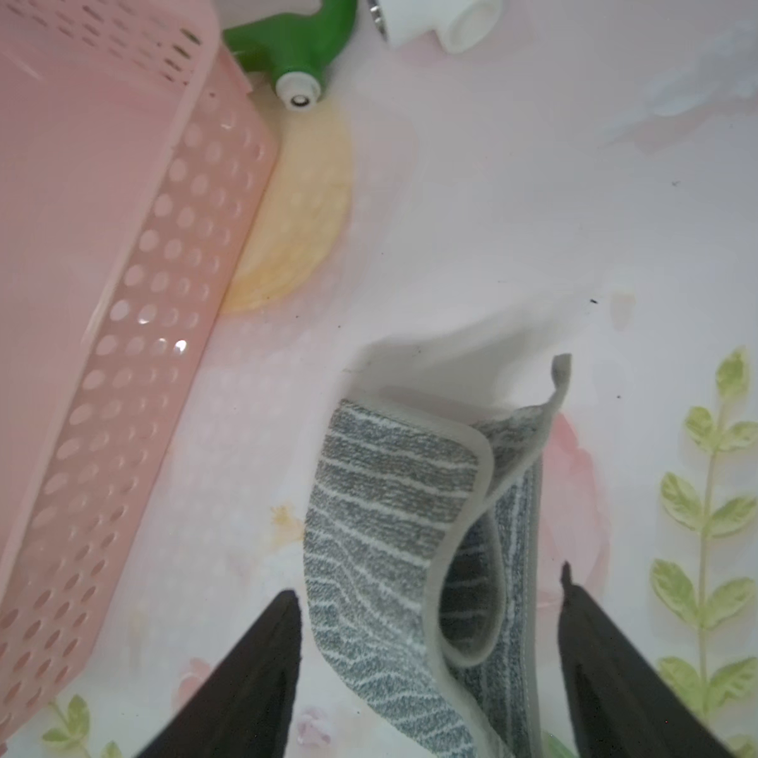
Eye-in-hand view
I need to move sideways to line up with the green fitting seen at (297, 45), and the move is 7.0 cm to the left.
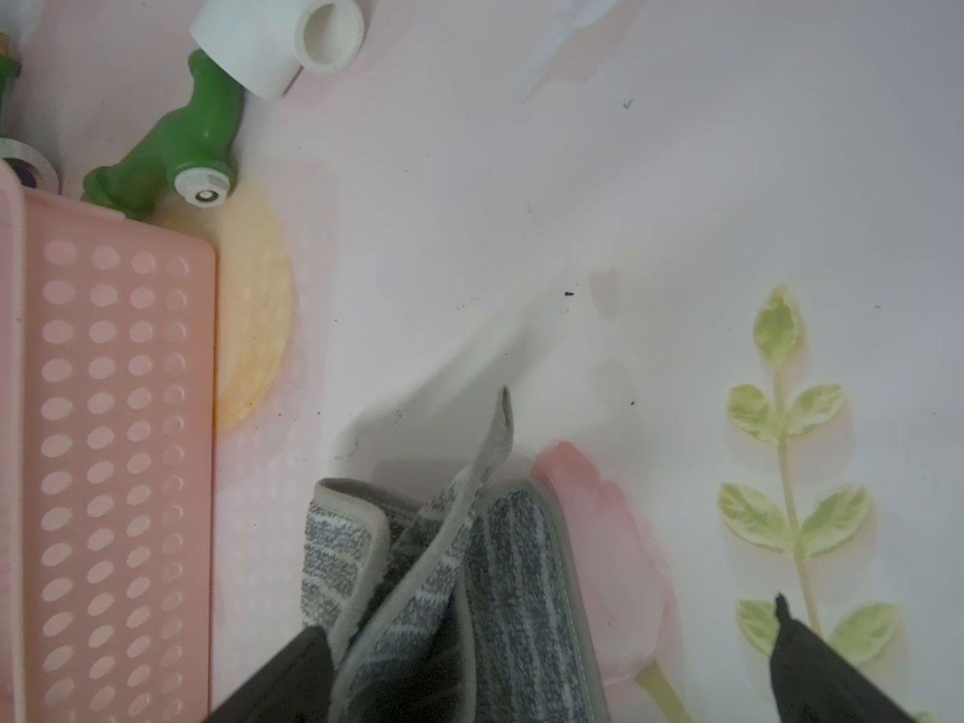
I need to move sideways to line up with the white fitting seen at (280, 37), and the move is 11.6 cm to the left.
